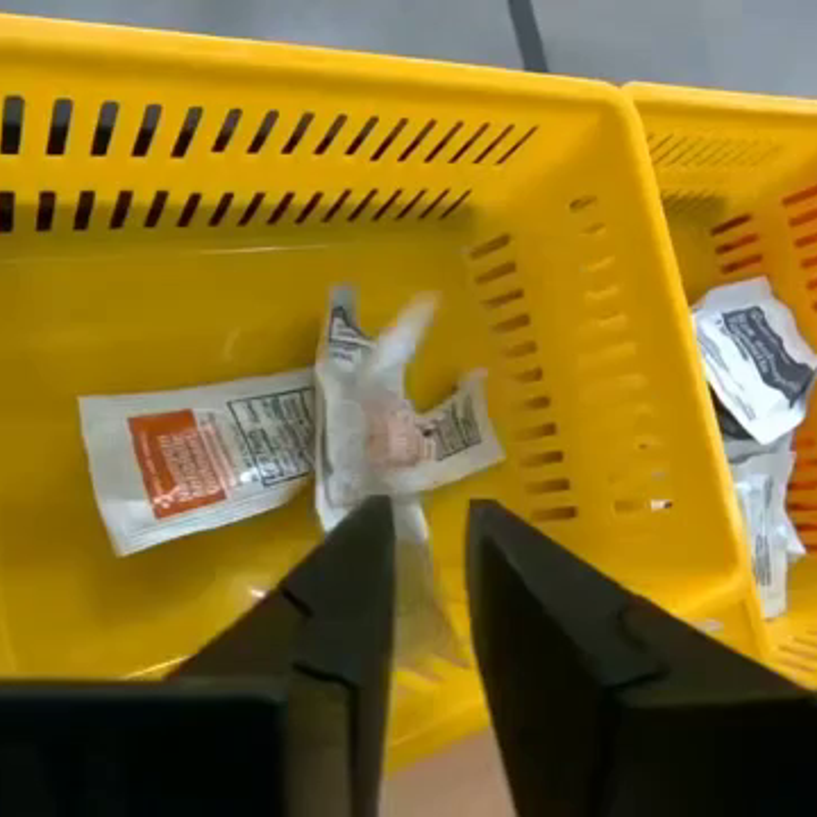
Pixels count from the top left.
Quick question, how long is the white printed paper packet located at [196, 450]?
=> About 46 mm
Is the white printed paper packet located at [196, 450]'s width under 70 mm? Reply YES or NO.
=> YES
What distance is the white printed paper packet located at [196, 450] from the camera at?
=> About 151 mm
